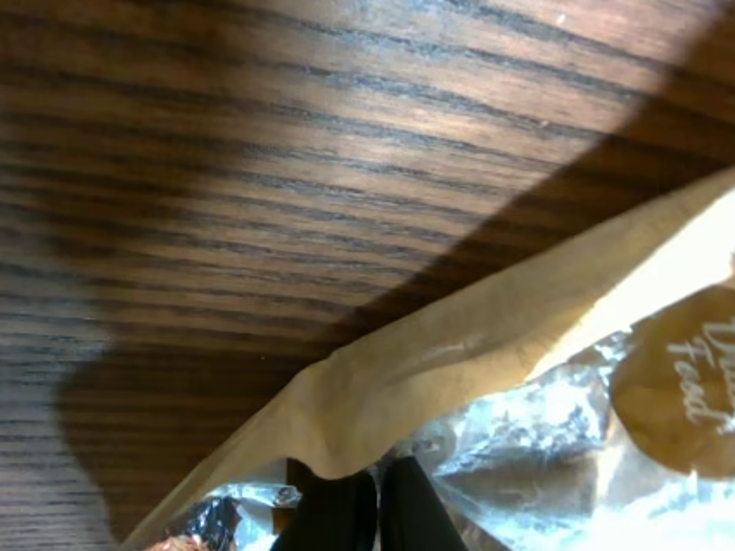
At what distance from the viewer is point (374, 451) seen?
3.06 inches

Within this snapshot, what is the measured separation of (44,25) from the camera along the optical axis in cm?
6.6

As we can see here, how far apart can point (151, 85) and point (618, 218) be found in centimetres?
7.6

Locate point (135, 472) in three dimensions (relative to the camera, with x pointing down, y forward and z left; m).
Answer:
(0.036, 0.101, 0.043)

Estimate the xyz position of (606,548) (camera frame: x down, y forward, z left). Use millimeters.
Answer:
(56, 115, -49)

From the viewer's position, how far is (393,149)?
0.083 metres

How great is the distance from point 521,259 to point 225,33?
58 mm

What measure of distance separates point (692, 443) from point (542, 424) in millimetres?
35

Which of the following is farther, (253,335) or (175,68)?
(253,335)

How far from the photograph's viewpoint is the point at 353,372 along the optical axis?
0.089 metres

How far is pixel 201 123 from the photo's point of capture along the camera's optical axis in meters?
0.076

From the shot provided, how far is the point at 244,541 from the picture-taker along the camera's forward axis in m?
0.097

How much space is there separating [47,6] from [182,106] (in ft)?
0.061

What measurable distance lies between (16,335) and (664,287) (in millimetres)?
102

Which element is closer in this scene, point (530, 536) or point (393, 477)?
point (393, 477)

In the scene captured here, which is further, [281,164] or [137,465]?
[137,465]

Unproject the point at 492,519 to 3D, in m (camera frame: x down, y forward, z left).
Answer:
(0.045, 0.103, -0.023)

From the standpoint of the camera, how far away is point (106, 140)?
7.4cm

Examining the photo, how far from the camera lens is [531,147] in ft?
0.286

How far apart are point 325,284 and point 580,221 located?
0.044 meters

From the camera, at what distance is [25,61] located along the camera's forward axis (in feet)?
0.223
